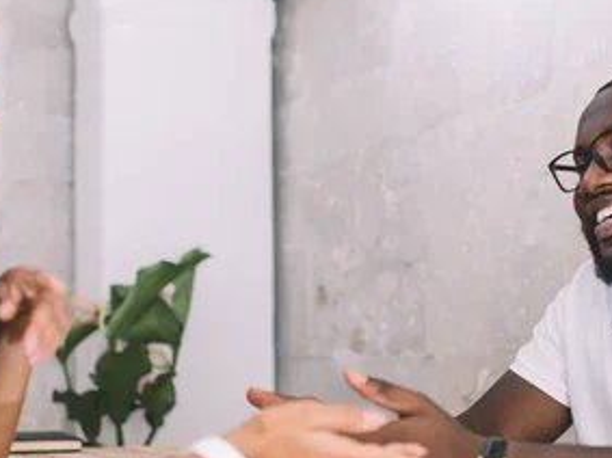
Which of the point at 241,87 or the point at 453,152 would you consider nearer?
the point at 453,152

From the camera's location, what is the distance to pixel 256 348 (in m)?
4.64

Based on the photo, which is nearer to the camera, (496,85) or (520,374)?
(520,374)

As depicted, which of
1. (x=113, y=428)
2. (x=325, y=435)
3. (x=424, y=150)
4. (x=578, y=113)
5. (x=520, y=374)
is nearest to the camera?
(x=325, y=435)

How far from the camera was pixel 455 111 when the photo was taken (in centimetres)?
360

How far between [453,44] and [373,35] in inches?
19.6

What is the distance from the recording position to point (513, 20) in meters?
3.36

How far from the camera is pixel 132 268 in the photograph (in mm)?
4578

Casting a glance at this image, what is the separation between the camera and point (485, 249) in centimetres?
342

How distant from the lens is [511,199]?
332 cm

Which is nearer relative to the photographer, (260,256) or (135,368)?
(135,368)

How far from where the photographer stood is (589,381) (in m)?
2.01

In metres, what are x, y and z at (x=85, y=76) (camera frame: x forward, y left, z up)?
(4.84, 0.87, 0.60)

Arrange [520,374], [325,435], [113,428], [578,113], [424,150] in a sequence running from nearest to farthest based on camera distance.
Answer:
[325,435] → [520,374] → [578,113] → [424,150] → [113,428]

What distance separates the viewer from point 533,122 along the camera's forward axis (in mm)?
3255

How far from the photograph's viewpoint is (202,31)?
15.5 ft

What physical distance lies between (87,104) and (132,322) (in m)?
1.20

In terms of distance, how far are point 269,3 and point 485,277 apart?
1826 mm

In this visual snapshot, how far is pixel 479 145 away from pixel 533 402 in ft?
4.88

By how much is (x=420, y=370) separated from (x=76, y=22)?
2203 mm

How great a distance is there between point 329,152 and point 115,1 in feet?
3.39

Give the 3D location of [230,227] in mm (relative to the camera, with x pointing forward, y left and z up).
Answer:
(4676, 293, 3)

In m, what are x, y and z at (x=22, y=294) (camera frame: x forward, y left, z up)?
(1.58, 0.37, -0.09)
